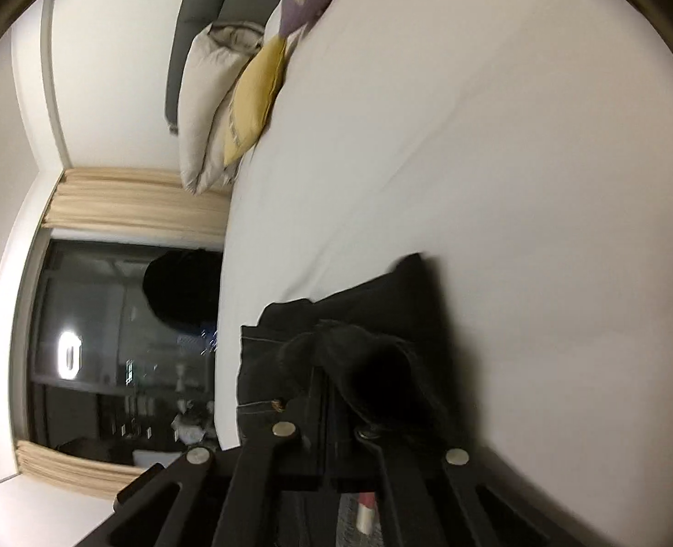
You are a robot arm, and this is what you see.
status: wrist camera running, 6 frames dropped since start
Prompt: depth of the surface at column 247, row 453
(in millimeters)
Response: 65

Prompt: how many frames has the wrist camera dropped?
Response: it has dropped 6 frames since start.

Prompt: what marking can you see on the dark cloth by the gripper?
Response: thin pale stitching lines

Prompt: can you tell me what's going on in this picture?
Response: a black gripper is at some dark clothing on a pale bed, with pillows and a window with curtains in the background.

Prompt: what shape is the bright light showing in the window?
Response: oval

